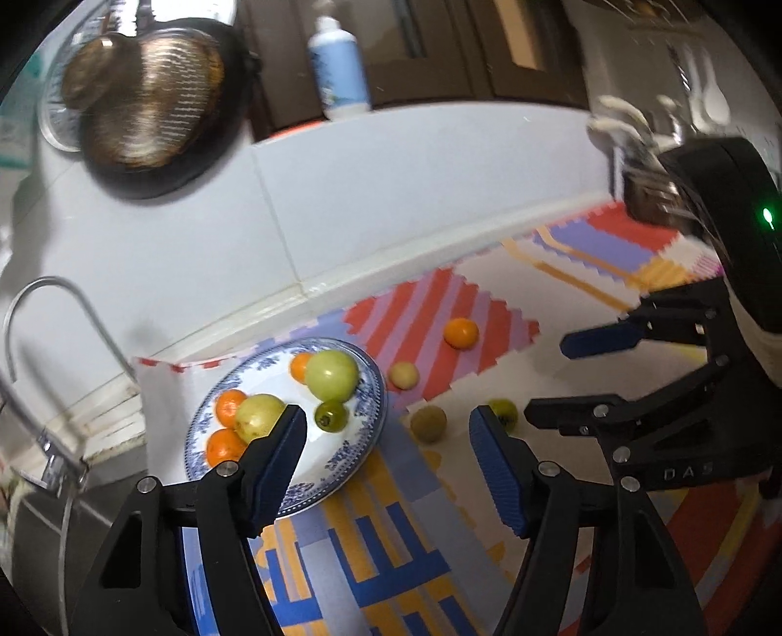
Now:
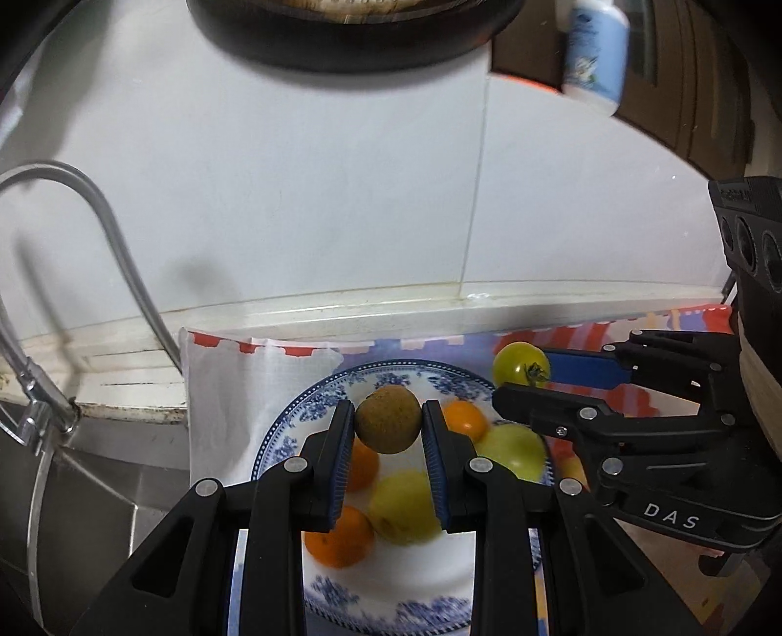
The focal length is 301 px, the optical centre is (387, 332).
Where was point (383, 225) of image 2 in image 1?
[231, 265]
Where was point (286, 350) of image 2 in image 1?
[203, 365]
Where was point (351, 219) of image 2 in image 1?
[212, 269]
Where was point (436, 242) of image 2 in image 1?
[268, 262]
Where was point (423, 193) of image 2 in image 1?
[245, 237]
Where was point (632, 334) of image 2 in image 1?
moved
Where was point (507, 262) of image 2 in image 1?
[326, 255]
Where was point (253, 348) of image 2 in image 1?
[183, 369]
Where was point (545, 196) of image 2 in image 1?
[328, 199]
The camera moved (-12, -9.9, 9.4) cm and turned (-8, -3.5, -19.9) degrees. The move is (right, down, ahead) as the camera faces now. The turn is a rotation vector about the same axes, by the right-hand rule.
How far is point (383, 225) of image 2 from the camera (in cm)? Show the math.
Same point in image 1: (231, 265)
Lens distortion: too large to triangulate
Depth by eye ≈ 22.0 cm
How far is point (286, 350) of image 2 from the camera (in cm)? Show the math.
Same point in image 1: (203, 365)
Lens distortion: too large to triangulate
Depth by eye ≈ 25.2 cm
